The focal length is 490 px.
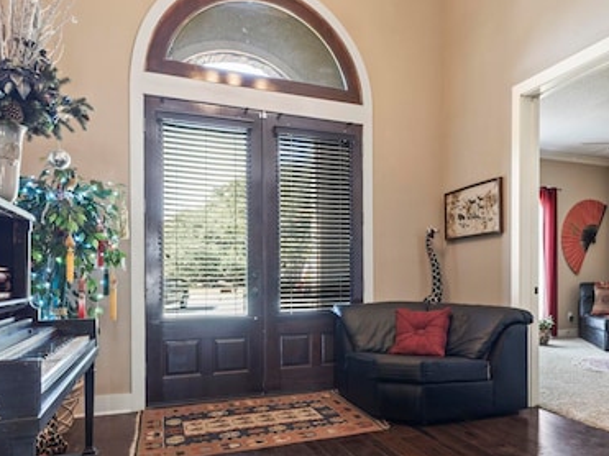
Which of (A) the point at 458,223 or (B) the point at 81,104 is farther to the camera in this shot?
(A) the point at 458,223

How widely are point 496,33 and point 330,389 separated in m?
3.49

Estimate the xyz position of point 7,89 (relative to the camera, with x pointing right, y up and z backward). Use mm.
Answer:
(-1273, 590, -2427)

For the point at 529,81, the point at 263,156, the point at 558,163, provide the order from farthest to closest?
the point at 558,163, the point at 263,156, the point at 529,81

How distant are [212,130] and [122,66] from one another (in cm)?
81

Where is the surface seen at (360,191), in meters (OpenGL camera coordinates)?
(0.56, 0.35, -4.80)

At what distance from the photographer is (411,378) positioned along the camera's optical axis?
3.28 m

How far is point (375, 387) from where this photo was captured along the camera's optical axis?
3458 mm

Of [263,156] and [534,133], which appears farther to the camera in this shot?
[263,156]

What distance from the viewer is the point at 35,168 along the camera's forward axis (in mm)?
4024

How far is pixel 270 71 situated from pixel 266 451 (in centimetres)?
333

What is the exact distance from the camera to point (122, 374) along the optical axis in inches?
158

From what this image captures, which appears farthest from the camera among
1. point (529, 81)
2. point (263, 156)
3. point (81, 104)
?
point (263, 156)

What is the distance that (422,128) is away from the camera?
16.5ft

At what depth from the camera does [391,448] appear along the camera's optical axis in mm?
2850

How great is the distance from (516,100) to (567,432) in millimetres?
2555

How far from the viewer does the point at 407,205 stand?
4.92 meters

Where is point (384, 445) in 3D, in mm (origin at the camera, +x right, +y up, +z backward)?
(499, -1348, -2917)

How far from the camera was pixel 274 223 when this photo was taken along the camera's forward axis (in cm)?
454

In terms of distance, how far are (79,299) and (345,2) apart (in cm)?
354

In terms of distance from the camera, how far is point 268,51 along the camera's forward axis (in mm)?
4786

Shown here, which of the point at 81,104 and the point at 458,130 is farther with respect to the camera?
the point at 458,130

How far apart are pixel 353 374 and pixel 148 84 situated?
285 centimetres
